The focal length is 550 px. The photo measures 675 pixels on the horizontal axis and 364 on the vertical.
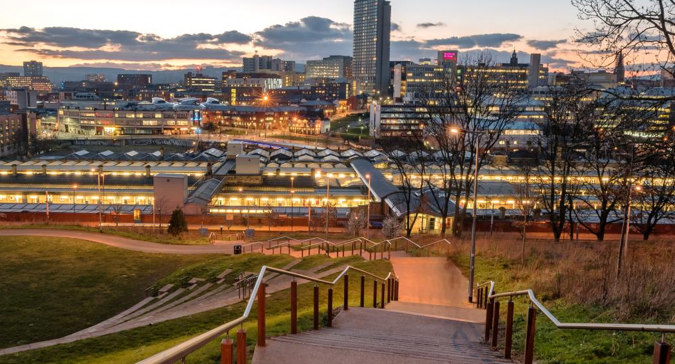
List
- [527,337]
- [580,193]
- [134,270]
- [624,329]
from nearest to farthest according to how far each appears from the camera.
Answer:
[624,329], [527,337], [134,270], [580,193]

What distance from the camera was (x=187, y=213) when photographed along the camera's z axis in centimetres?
3765

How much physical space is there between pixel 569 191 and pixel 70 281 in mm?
23158

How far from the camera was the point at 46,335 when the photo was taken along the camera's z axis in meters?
16.5

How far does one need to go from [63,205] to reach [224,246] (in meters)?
18.5

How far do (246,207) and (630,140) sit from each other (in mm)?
28498

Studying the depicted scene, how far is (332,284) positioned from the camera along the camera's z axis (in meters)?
9.40

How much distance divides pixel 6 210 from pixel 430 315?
123ft

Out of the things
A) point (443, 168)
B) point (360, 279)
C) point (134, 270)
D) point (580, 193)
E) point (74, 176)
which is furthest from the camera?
point (74, 176)

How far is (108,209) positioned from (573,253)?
31.2 m

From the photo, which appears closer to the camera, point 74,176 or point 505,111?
point 505,111

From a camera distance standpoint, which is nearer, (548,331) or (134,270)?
(548,331)

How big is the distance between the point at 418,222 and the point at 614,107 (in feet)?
65.1

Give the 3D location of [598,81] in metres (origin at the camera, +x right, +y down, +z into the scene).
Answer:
(8.09, -3.19, 17.88)

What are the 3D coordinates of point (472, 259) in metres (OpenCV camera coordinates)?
(3.72, 2.16, 15.90)

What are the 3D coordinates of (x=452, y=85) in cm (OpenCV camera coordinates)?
(533, -464, 2657)

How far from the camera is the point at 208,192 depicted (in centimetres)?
4190

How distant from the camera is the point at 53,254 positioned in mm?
25210

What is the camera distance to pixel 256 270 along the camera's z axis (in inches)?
769

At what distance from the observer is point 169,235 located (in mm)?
30898

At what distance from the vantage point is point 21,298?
19.7 m

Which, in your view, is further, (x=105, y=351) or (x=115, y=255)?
(x=115, y=255)

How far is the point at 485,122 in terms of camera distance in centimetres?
2654
